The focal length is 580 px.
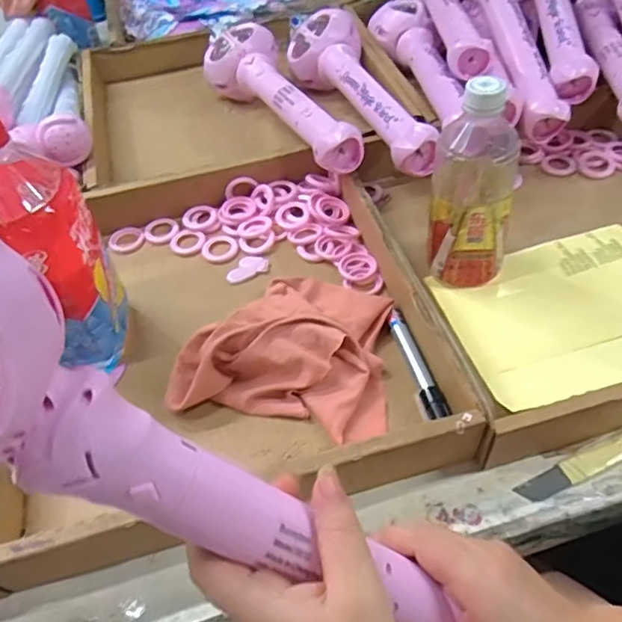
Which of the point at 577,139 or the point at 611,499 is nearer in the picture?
the point at 611,499

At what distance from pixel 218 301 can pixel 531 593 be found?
0.37 m

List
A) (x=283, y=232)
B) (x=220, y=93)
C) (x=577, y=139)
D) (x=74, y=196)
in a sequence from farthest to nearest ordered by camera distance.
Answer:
(x=220, y=93), (x=577, y=139), (x=283, y=232), (x=74, y=196)

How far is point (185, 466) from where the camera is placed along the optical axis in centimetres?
24.6

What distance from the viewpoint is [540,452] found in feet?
1.45

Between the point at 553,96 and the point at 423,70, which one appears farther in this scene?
the point at 423,70

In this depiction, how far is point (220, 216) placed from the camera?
63.1 centimetres

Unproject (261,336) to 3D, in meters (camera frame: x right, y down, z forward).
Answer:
(-0.041, 0.021, 0.476)

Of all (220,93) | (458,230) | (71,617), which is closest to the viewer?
(71,617)

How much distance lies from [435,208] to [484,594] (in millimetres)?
316

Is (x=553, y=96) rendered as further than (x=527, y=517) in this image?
Yes

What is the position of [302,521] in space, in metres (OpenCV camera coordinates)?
(-0.004, 0.098, 0.271)

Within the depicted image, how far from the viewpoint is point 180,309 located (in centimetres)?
55.9

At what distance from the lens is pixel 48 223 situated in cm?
41.5

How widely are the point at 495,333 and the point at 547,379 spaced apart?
2.35 inches

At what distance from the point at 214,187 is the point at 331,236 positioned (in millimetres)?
147

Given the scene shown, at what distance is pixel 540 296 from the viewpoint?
0.53m

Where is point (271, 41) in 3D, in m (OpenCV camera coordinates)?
(-0.051, -0.353, 0.762)

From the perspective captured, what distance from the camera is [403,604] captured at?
307mm

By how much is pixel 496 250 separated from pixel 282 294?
196mm

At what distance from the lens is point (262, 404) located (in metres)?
0.47

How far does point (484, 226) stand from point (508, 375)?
0.416ft

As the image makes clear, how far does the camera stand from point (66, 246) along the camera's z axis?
42.8cm
